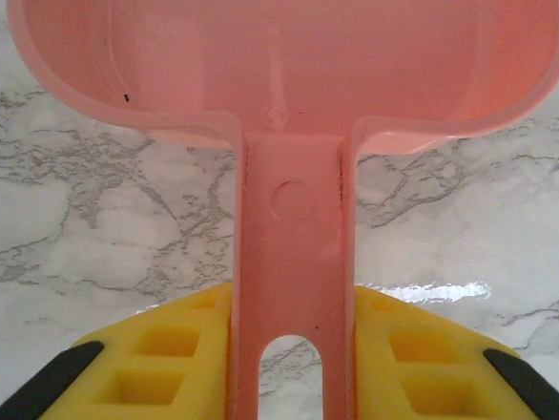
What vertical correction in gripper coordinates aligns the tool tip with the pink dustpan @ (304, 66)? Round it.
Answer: 5 cm up
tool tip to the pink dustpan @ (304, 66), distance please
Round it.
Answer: roughly 7 cm
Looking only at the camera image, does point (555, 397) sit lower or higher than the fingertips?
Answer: lower
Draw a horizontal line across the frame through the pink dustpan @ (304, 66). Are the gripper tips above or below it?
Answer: below
